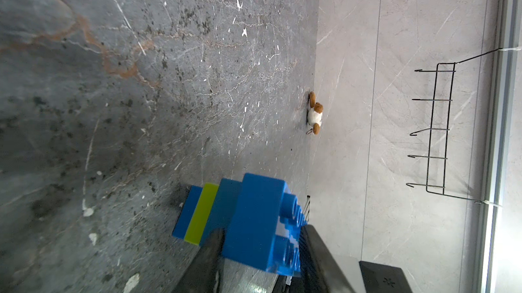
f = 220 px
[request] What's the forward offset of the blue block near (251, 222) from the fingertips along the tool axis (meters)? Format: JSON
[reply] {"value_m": 0.005}
